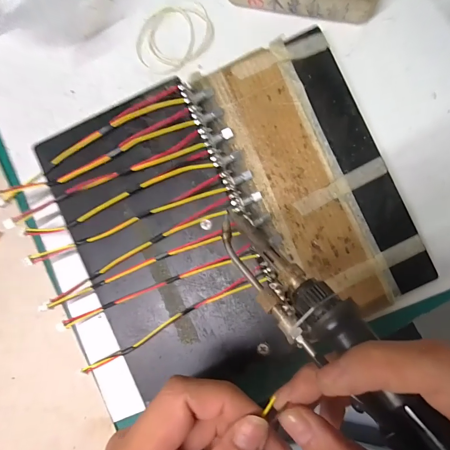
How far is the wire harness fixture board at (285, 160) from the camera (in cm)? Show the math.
Edges: (61, 305), (380, 154)
Actual size ≈ 25.5 cm
Size in pixels = sqrt((380 - 61)^2 + (305 - 154)^2) = 353 px
Focal length ≈ 310 px
Depth = focal length * actual size / size in pixels = 310 * 25.5 / 353 = 22.4 cm
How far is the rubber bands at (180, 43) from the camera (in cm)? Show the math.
Edges: (136, 39), (214, 39)
Actual size ≈ 6.0 cm
Size in pixels = 214 - 136 = 78 px
Depth = focal length * actual size / size in pixels = 310 * 6.0 / 78 = 23.8 cm
